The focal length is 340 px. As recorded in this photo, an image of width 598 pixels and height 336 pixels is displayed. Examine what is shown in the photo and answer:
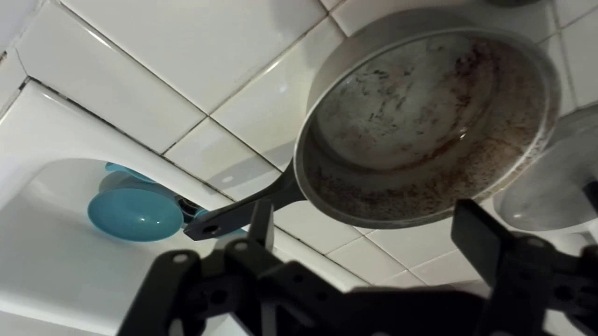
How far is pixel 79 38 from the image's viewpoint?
0.673ft

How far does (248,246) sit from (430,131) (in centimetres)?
21.1

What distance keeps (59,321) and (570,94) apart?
2.289 feet

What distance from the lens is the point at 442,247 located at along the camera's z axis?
0.41m

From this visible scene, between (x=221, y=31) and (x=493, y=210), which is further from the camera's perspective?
(x=493, y=210)

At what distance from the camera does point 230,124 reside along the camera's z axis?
26.0 cm

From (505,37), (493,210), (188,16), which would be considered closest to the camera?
(505,37)

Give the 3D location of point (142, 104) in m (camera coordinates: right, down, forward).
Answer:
(-0.112, -0.046, 0.241)

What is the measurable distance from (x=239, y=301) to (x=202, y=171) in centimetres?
19.2

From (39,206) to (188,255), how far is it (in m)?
0.58

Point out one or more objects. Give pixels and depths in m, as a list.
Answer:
- round metal pan (397, 122): 0.267 m
- teal bowl (136, 215): 0.579 m

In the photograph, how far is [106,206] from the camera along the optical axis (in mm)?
550

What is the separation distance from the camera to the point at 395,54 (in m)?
0.23

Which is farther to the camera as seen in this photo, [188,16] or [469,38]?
[469,38]

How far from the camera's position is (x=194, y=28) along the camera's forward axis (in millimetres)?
207

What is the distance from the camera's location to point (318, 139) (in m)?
0.27

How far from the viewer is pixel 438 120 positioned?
27.0cm

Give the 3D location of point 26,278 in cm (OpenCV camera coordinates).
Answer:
(-39.8, 15.7, 49.5)
